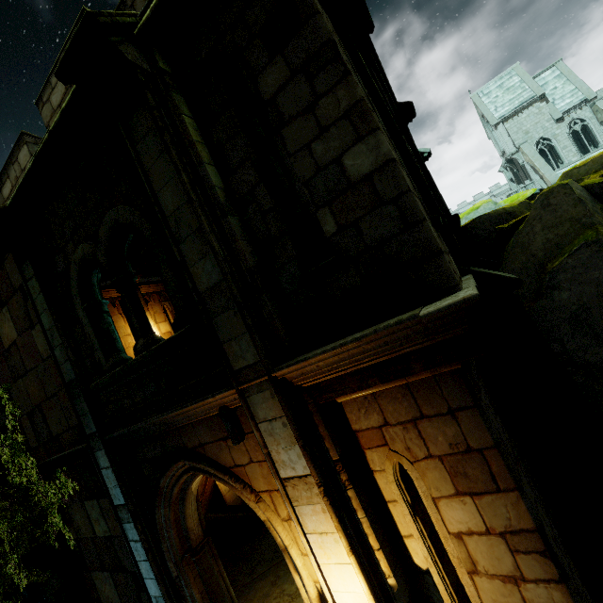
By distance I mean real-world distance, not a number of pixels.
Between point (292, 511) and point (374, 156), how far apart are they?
3.73 meters

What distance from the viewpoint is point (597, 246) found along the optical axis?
285 inches

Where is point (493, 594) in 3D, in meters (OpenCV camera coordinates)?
(1.83, 2.79, 2.88)

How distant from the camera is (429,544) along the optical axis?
3141mm

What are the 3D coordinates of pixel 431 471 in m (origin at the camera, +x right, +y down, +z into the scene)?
(1.29, 1.68, 2.98)

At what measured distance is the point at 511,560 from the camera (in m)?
2.76

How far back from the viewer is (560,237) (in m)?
8.08

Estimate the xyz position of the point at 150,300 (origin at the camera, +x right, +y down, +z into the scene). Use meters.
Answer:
(-6.85, -0.06, 13.66)

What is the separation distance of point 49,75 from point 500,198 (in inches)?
3168

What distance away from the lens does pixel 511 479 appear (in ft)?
8.73

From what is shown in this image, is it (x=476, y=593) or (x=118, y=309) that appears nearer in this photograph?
(x=476, y=593)

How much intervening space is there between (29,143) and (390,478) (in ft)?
36.0

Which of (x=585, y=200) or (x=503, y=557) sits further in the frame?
(x=585, y=200)

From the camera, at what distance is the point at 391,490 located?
3209mm

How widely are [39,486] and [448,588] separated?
7.97 meters

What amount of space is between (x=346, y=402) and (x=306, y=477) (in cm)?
87

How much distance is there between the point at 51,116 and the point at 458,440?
33.3ft

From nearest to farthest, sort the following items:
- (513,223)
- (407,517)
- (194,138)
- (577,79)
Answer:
(407,517)
(194,138)
(513,223)
(577,79)

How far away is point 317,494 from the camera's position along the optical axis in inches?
123

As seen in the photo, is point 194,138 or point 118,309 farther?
point 118,309

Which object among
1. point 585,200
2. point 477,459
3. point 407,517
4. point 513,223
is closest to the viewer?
point 477,459

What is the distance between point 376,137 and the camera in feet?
8.89

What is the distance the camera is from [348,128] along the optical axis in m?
2.81
